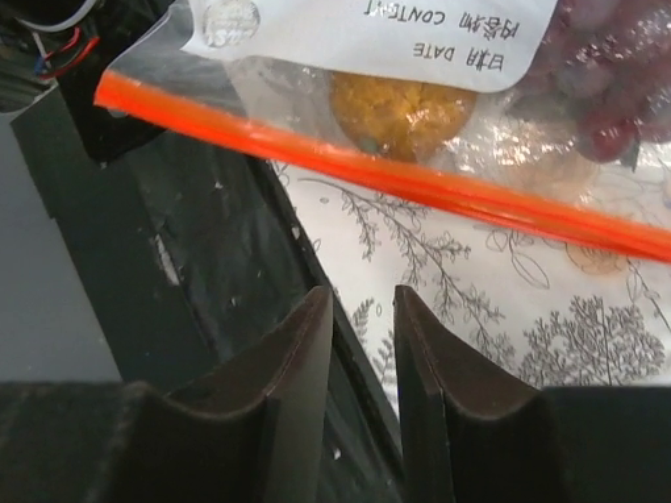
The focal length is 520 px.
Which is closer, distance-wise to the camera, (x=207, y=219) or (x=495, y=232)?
(x=495, y=232)

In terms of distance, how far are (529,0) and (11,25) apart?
0.956 feet

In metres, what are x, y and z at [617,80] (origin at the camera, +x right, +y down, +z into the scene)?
(0.092, -0.056, 0.161)

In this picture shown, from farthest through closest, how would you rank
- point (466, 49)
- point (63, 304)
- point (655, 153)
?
1. point (63, 304)
2. point (655, 153)
3. point (466, 49)

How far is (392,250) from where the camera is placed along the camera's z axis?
0.239 meters

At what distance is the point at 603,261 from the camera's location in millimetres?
210

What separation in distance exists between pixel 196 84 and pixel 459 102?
9.6 centimetres

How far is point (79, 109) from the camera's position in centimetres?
29.2

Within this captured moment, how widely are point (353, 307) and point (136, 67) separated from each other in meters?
0.137

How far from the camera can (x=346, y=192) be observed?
24.5cm

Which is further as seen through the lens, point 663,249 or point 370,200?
point 370,200

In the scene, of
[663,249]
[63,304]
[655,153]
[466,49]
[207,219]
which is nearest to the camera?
[466,49]

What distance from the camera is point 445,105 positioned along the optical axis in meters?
0.176

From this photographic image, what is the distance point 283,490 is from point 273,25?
5.94 inches

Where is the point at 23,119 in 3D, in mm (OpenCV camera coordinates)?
(-182, -77, 307)

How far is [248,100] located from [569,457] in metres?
0.176

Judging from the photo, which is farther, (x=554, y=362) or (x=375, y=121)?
(x=554, y=362)

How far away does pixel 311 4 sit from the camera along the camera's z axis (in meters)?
0.166

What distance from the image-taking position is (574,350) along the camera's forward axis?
215mm

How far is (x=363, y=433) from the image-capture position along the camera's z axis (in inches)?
9.73

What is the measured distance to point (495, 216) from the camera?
182 mm

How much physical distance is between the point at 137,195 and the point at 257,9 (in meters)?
0.141

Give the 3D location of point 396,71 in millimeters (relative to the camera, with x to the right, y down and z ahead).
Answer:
(19, -57, 161)
